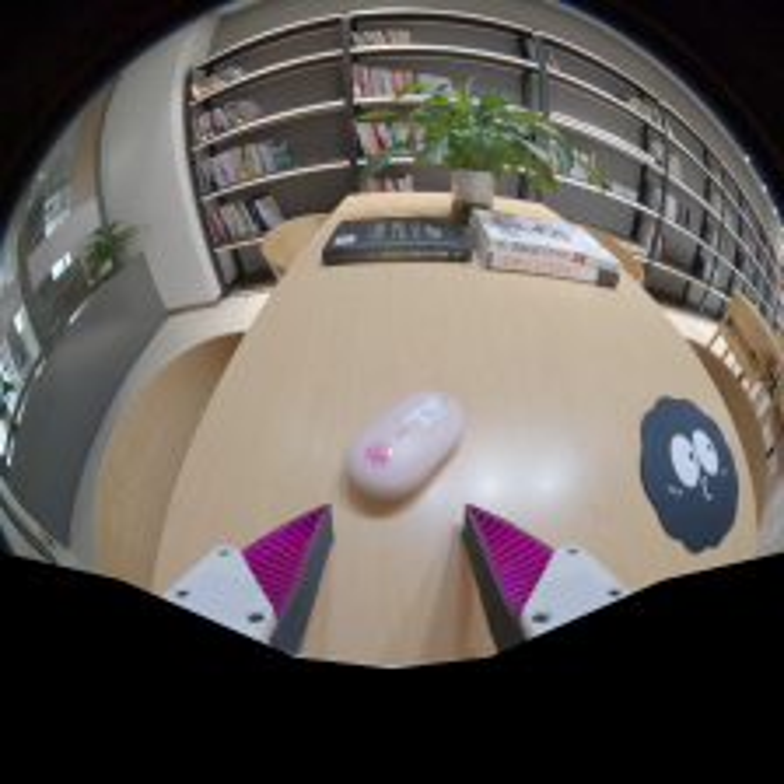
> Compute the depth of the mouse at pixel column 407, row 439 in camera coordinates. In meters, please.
0.208
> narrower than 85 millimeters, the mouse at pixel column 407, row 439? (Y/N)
Y
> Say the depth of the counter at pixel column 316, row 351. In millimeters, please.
325
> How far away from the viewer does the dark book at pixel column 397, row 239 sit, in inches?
18.3
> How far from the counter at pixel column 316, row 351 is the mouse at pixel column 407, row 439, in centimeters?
16.7
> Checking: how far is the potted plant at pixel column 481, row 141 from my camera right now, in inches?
14.9
